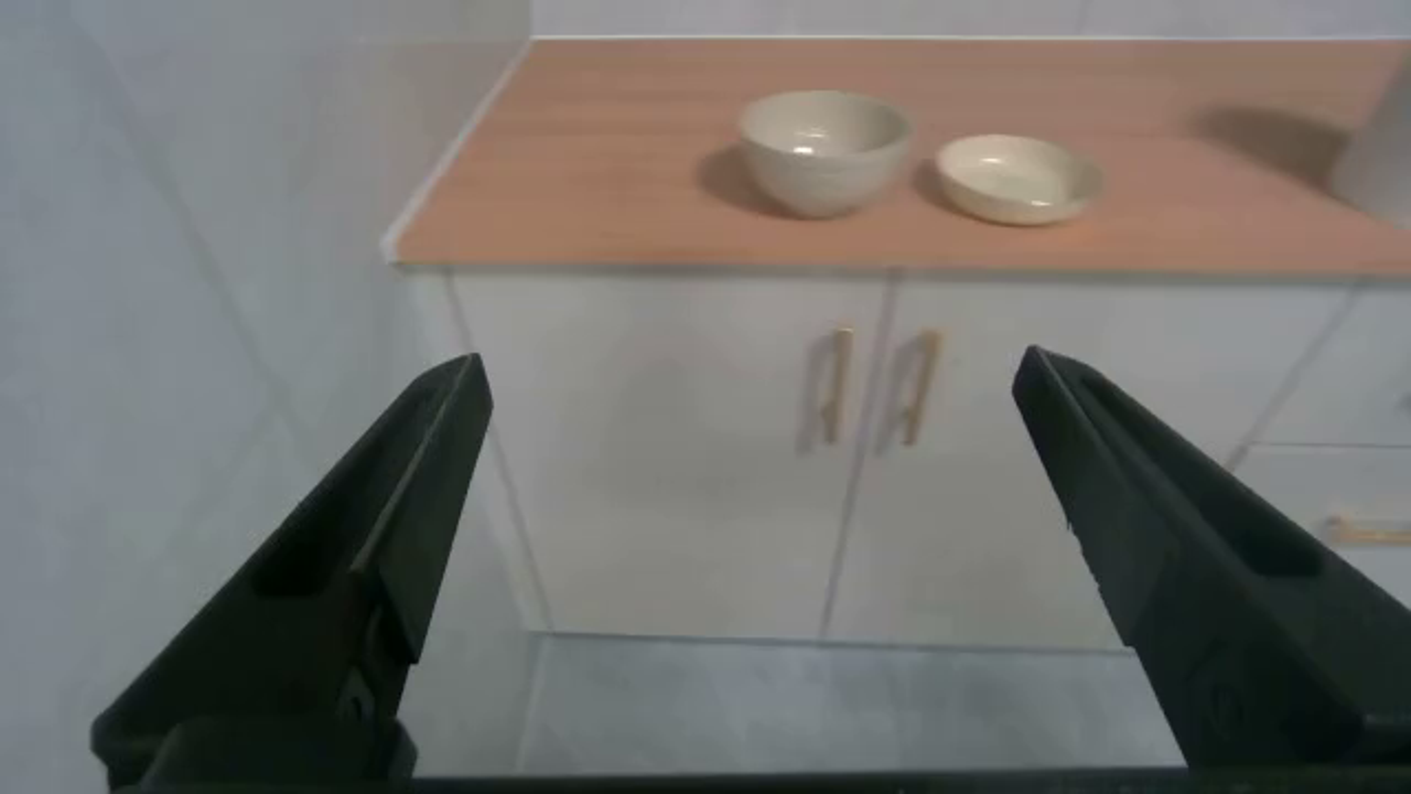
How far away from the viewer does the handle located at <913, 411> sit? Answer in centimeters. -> ~70.1 cm
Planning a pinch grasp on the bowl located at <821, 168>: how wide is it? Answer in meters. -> ~0.124 m
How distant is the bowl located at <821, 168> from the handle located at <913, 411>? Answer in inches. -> ~10.6 in
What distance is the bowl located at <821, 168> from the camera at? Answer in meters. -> ~0.547 m
